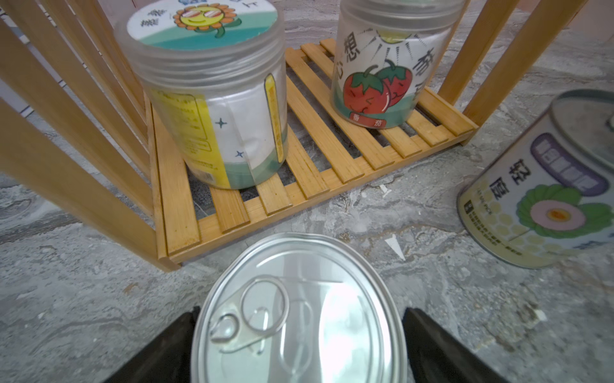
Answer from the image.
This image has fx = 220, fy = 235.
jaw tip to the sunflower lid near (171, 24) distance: 142 mm.
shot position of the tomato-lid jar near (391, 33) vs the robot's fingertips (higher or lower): Higher.
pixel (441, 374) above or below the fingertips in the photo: Below.
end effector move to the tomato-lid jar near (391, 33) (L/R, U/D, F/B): Right by 57 mm, up by 112 mm and forward by 103 mm.
